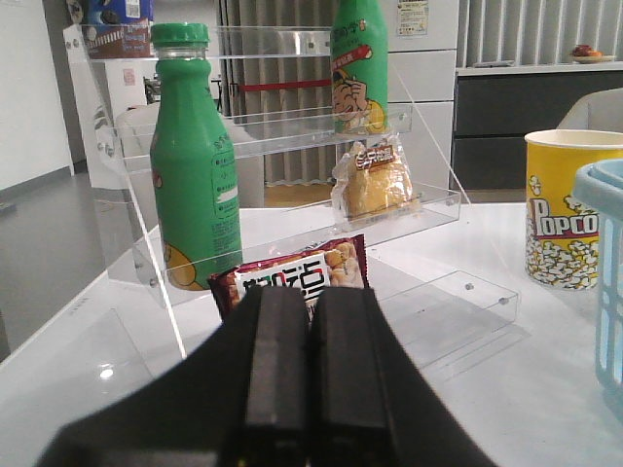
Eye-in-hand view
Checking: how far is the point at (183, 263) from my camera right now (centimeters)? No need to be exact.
roughly 38 cm
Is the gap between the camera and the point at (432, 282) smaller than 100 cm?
yes
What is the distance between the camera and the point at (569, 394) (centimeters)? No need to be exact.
roughly 40 cm
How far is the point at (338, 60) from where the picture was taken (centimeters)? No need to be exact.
roughly 54 cm
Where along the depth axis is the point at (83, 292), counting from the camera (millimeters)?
roughly 623 mm
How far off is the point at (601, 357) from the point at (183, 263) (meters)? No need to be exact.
roughly 0.35 m
